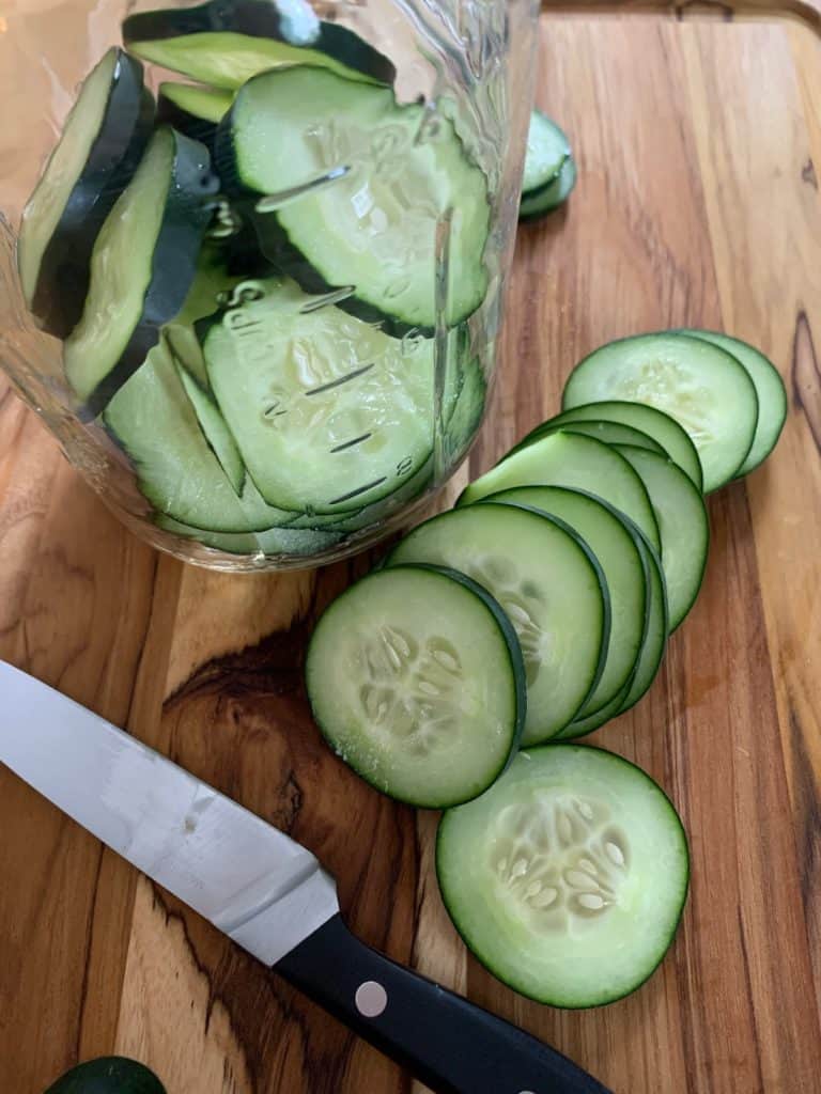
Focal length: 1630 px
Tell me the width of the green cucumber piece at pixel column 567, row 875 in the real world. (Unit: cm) About 4.7 cm
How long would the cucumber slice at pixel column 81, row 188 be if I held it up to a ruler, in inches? About 1.9 in
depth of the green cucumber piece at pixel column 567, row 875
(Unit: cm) About 30.7 cm
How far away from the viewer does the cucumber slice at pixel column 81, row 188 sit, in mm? About 286 mm
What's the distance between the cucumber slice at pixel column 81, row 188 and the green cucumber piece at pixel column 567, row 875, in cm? About 15.4 cm
